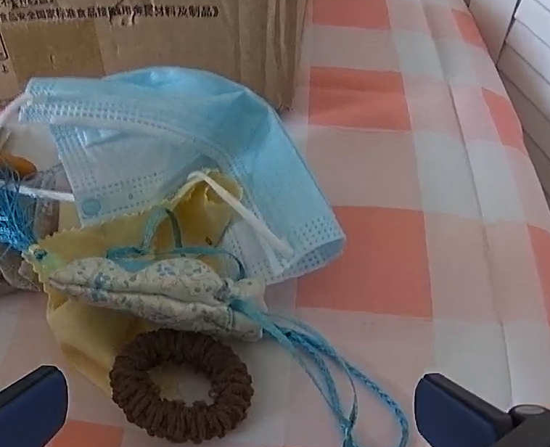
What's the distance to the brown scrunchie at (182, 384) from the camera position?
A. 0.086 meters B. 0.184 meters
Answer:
B.
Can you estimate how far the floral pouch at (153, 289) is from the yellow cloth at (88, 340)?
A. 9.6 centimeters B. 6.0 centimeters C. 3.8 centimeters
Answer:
C.
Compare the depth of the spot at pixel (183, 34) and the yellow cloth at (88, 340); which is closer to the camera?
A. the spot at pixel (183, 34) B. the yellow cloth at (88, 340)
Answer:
B.
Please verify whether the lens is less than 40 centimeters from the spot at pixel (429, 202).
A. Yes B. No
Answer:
A.
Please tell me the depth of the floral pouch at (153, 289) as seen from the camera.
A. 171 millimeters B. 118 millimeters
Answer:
A.
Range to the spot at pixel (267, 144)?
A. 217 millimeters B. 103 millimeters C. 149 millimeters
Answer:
A.
